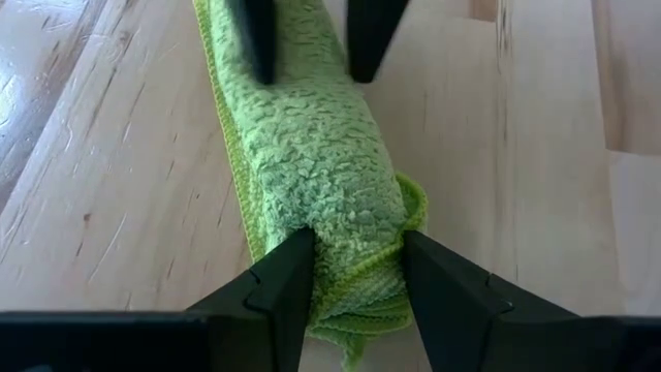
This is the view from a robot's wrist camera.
How far does the camera sit from the rolled microfiber towel located at (x=324, y=197), in m? A rough figure will do. -> 0.10 meters
How far does the camera sit from pixel (x=437, y=136), in m? A rough figure will do. -> 0.15 meters
How far does the camera sit from pixel (x=583, y=224), in m? A rough figure will do. -> 0.14 meters
How far does the camera sit from pixel (x=326, y=135), in m? A rough figure will do. -> 0.11 meters
How far does the camera sit from pixel (x=17, y=228), in m? A rough figure will do. -> 0.13 meters
How far does the camera sit from pixel (x=84, y=305), in m? A rough figure will do. -> 0.13 meters
What's the depth of pixel (x=425, y=206) in this frame, in m? A rough figure will do. -> 0.11 meters
